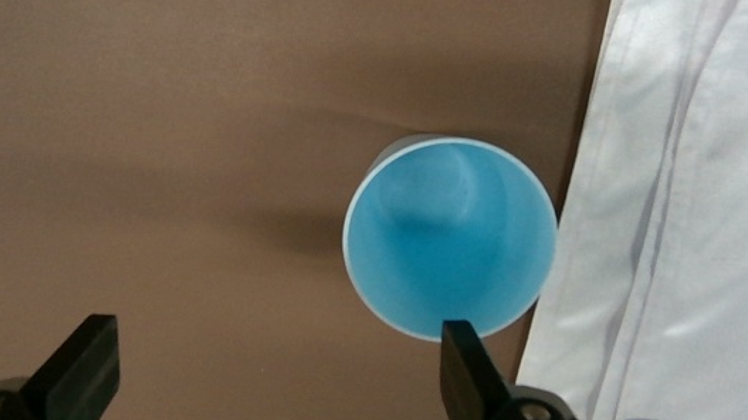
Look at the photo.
Does the claw lie to the left of the small light-blue tapered plastic cup here?
a: Yes
b: No
Answer: a: Yes
With respect to the image's vertical axis, is the cloth at (x=649, y=322) displaced down or up from the small light-blue tapered plastic cup?
a: down
b: up
Answer: a: down
Taking the cloth at (x=649, y=322) as the fixed target, in which direction, right or left, must the small light-blue tapered plastic cup travel within the frame?
a: right
b: left
Answer: a: right
Would the fingertips overshoot the level of the small light-blue tapered plastic cup were the gripper moved 0.08 meters forward along its axis?
a: Yes
b: No
Answer: b: No
